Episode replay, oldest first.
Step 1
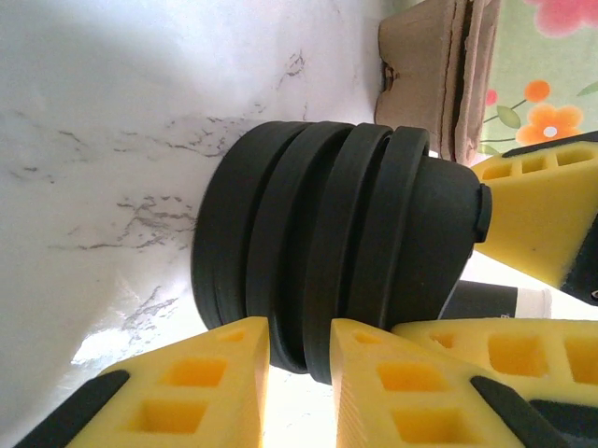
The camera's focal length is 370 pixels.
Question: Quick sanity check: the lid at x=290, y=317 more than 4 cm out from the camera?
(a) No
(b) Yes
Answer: (b)

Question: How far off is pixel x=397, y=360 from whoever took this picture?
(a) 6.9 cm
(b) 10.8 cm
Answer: (a)

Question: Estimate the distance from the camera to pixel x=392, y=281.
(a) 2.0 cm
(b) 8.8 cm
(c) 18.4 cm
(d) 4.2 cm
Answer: (b)

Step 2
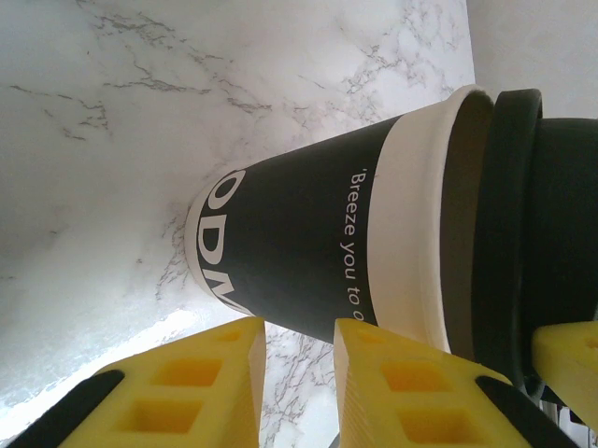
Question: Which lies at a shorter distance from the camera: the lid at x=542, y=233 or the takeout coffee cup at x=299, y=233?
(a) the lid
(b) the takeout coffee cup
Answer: (a)

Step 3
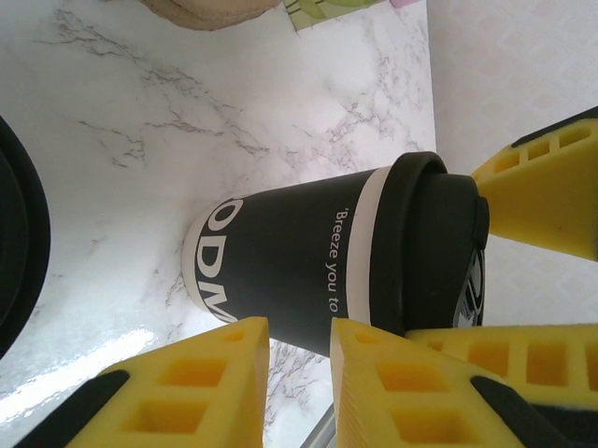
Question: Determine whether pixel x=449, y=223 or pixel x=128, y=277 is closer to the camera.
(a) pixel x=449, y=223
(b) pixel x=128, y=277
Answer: (a)

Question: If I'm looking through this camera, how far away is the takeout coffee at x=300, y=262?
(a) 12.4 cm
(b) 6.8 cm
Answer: (a)

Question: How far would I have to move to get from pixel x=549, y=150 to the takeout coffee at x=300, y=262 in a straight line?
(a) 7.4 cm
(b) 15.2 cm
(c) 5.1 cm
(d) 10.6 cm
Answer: (d)

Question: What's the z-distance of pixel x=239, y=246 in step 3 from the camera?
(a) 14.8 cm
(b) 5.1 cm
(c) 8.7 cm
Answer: (a)

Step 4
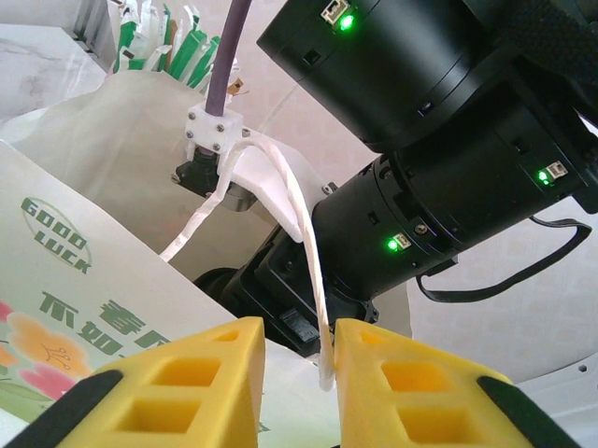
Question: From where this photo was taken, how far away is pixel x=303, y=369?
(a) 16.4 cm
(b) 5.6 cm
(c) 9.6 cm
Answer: (a)

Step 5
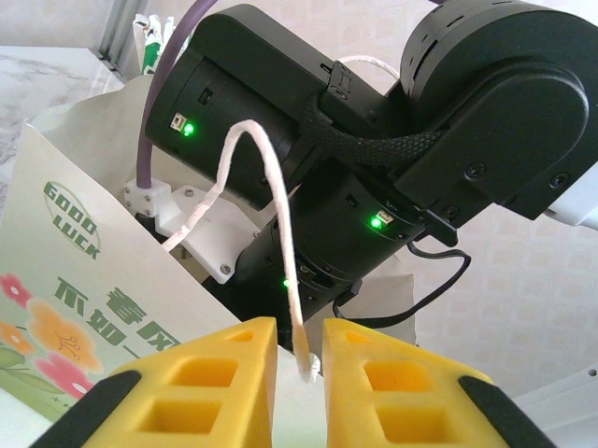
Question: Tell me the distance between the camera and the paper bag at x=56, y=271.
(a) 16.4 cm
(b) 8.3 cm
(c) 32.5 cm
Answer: (a)

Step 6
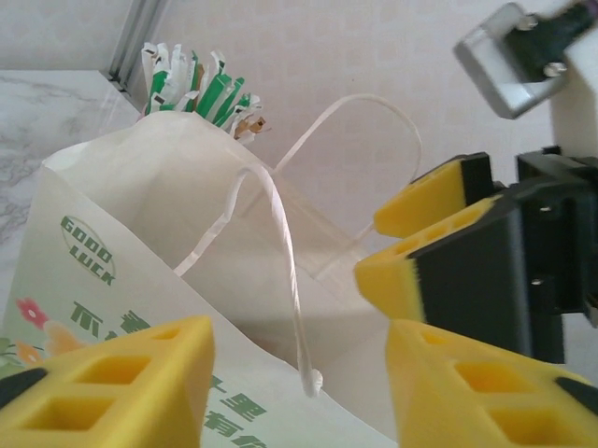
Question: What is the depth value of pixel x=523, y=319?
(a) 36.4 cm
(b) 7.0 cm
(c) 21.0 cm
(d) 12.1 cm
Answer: (d)

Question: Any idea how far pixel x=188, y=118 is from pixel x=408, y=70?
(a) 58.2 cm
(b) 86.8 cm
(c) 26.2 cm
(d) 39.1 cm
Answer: (d)

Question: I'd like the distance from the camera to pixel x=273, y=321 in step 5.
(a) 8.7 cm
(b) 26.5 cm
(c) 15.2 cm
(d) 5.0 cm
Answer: (a)

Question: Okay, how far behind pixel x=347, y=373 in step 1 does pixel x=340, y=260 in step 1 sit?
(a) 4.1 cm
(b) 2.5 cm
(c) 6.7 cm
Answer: (b)

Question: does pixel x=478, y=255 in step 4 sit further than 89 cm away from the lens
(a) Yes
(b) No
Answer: (b)

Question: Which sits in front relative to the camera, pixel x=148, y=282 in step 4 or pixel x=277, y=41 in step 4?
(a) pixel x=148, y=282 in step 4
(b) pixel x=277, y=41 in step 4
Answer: (b)

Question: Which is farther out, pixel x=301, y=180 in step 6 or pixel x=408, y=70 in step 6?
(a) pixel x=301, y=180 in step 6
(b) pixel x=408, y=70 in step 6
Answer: (a)

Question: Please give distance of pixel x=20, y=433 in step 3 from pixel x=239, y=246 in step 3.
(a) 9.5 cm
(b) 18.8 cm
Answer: (a)

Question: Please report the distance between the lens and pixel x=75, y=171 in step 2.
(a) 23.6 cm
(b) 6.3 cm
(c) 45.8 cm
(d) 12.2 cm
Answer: (d)

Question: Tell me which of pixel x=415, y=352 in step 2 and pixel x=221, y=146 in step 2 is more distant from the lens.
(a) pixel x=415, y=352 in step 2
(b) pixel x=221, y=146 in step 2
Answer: (b)

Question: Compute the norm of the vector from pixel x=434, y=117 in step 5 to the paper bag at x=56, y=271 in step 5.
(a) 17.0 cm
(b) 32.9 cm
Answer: (a)

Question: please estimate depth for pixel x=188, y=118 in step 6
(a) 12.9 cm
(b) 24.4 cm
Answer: (b)

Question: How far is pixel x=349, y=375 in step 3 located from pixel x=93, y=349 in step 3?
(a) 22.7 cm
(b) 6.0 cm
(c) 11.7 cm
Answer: (c)

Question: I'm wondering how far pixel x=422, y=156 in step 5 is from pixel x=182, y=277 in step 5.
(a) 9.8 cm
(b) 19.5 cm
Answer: (a)

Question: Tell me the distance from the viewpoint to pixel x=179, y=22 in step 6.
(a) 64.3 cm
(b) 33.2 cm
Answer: (a)

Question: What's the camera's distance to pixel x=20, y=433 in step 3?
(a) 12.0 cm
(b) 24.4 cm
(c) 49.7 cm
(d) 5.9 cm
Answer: (a)

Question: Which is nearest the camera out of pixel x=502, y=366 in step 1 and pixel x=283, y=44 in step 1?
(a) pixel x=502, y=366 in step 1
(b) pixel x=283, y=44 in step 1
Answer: (a)

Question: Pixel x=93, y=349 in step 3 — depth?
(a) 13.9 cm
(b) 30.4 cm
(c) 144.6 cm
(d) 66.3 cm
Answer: (a)

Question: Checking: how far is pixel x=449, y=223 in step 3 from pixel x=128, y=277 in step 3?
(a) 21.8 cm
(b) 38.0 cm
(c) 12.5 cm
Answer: (c)

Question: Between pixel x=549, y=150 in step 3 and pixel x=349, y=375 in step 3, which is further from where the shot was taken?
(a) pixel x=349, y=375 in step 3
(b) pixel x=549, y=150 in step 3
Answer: (b)

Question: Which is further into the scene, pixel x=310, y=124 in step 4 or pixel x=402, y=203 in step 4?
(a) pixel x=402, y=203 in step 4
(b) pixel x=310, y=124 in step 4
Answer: (b)

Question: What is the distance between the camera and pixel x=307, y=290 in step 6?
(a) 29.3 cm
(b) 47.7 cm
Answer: (a)

